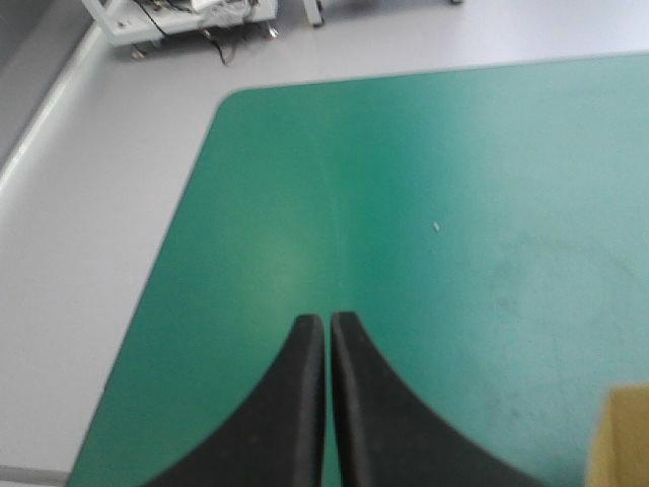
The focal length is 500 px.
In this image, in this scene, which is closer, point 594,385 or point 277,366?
point 277,366

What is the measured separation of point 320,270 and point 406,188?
11.4 centimetres

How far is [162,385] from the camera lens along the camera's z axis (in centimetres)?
41.1

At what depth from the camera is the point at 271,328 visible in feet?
1.37

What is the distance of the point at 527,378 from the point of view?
0.35m

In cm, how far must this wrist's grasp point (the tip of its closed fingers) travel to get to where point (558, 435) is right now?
27.4

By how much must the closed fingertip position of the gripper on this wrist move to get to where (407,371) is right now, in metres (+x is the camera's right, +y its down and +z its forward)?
(0.062, 0.081, 0.249)

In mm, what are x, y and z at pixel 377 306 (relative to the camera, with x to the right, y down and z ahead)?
(46, 72, 406)

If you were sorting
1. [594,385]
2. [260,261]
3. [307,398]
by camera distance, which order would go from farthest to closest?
[260,261], [594,385], [307,398]

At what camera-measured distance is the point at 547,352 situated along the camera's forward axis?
0.35 meters

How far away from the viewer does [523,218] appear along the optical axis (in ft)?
1.38

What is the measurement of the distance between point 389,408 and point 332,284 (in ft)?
1.16

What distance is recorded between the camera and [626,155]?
1.429 ft

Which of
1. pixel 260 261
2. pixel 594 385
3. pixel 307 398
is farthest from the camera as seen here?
pixel 260 261

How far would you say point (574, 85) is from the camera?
0.50 metres

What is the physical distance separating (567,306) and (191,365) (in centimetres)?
29.6

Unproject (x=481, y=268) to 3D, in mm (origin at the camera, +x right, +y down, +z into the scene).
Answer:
(129, 40, 404)

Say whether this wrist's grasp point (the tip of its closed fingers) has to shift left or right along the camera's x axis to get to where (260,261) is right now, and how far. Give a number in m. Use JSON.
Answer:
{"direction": "left", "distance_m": 0.057}

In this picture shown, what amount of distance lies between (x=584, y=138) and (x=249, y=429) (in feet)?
1.54

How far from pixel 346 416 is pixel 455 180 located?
408mm

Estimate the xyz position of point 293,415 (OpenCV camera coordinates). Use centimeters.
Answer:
(-0.4, 3.0, 7.5)

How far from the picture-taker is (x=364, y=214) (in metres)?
0.47

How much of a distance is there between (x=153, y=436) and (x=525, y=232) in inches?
13.20

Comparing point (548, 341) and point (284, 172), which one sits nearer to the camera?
point (548, 341)

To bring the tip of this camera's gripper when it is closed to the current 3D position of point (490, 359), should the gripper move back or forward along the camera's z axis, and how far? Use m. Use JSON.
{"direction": "forward", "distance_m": 0.240}

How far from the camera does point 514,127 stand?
1.592 ft
